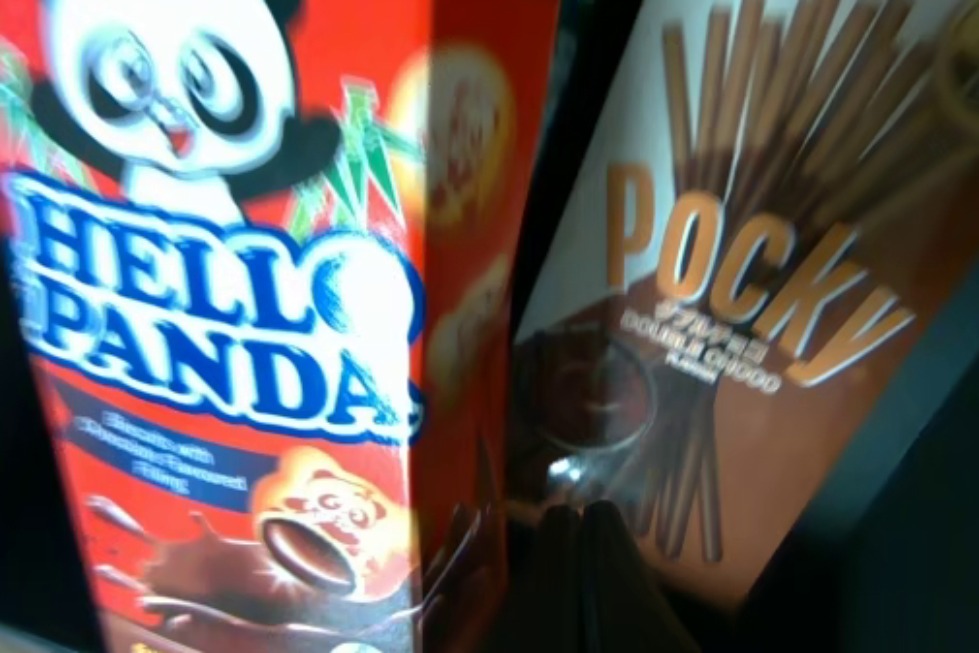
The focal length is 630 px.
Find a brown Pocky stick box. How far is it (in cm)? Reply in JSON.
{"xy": [838, 109], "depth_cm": 11.1}
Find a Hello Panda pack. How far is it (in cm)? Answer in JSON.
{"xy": [256, 130], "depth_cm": 6.7}
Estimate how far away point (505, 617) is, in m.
0.064
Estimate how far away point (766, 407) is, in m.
0.133
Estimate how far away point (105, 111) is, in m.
0.070
